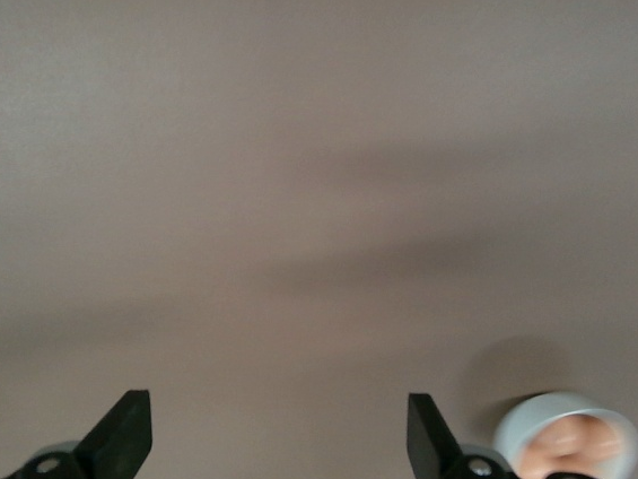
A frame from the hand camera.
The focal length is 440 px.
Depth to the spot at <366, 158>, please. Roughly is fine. 36 cm.
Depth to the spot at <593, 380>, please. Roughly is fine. 45 cm.
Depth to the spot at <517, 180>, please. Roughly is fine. 38 cm.
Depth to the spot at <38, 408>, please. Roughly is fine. 39 cm.
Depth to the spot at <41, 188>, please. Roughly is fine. 34 cm.
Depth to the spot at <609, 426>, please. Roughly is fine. 42 cm.
